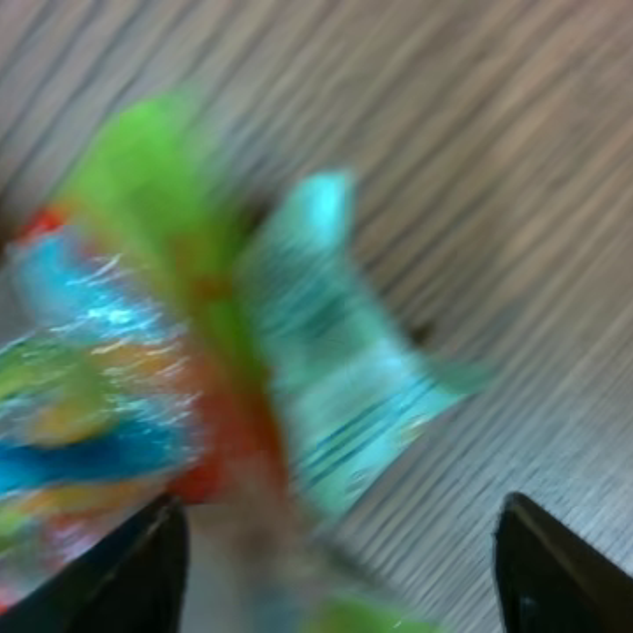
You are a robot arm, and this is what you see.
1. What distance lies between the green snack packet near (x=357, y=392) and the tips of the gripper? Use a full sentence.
The separation between the fingertips and the green snack packet near (x=357, y=392) measures 8 centimeters.
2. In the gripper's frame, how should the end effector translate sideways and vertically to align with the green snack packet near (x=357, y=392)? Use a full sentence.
The sideways and vertical offset from the gripper's axis to the green snack packet near (x=357, y=392) is 1 centimeter to the right and 2 centimeters down.
